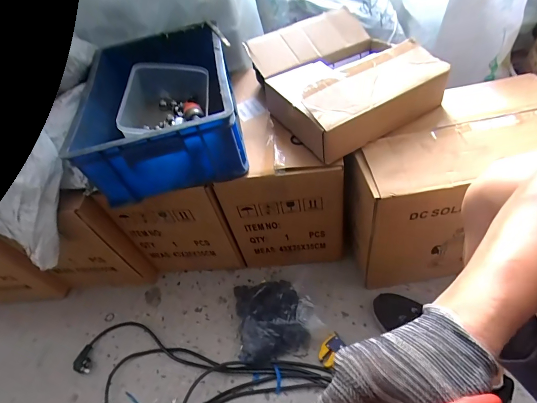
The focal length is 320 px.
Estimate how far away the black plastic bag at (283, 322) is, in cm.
78.8
